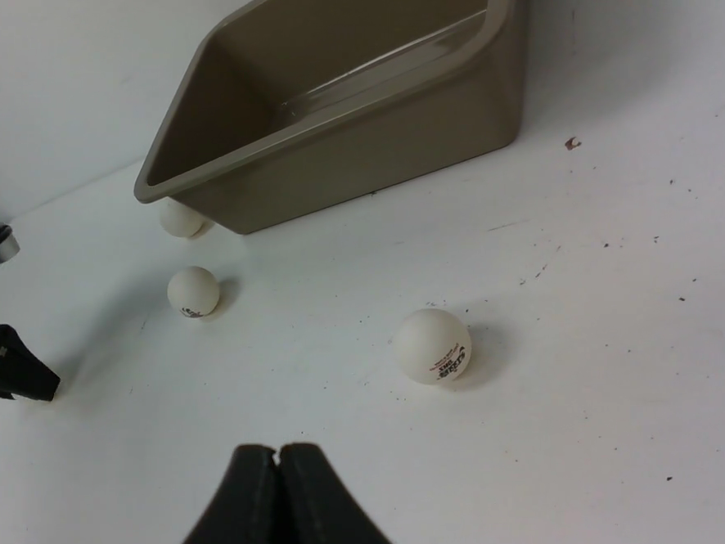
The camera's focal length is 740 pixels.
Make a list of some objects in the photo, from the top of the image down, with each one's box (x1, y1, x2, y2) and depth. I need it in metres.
- brown plastic bin: [135, 0, 527, 234], 0.712 m
- white ball: [160, 199, 205, 238], 0.665 m
- white ball: [167, 267, 220, 318], 0.573 m
- white ball: [393, 308, 471, 384], 0.385 m

